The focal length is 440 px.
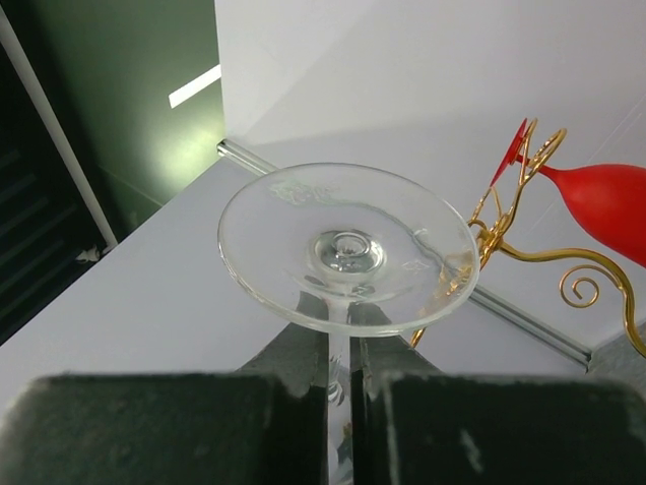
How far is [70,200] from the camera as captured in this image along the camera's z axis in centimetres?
232.2

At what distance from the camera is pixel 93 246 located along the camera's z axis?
2587 mm

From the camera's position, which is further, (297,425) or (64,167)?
(64,167)

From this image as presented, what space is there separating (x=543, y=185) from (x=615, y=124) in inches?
5.64

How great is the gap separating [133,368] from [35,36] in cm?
153.3

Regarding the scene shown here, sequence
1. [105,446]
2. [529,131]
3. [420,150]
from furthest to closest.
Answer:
[420,150], [529,131], [105,446]

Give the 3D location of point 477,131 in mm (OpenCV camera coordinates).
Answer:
(247, -176, 683)

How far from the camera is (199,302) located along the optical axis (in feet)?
2.865

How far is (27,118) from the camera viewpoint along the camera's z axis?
1943 mm

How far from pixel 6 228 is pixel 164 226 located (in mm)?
1605

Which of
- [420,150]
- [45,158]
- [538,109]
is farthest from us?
[45,158]

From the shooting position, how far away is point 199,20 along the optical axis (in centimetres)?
117.9

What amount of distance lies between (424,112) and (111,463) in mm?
745

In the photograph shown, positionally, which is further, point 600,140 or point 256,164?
point 256,164

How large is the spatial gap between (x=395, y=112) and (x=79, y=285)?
0.677 m

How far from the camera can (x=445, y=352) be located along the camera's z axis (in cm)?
86.9

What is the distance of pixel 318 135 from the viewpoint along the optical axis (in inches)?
35.39

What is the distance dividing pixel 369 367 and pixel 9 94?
2279 millimetres

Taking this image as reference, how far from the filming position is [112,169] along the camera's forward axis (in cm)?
214.3

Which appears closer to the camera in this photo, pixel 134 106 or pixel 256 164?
pixel 256 164

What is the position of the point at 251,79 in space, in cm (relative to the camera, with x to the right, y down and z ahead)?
(-14.4, -33.0, 89.9)

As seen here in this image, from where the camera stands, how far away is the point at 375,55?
2.281ft

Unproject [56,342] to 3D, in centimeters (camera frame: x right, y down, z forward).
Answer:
(-47.5, 17.8, 80.6)
